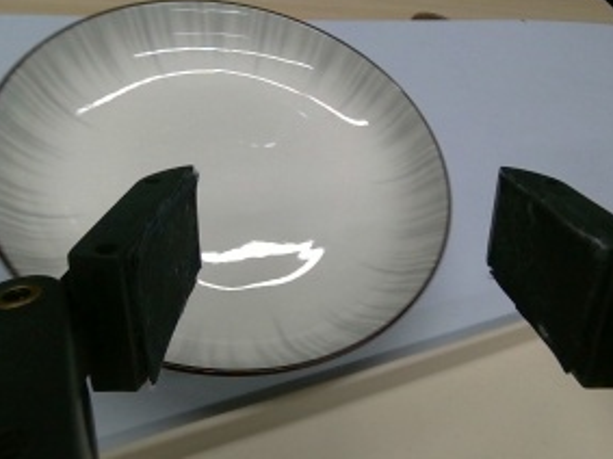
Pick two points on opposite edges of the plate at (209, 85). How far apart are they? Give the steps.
Physical size ≈ 17.5 cm
Edge pixels: (20, 63), (417, 298)
Apparent size = √((417 − 20)² + (298 − 63)²) = 461 px
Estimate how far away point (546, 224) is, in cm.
8.4
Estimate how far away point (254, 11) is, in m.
0.239
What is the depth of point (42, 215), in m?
0.168
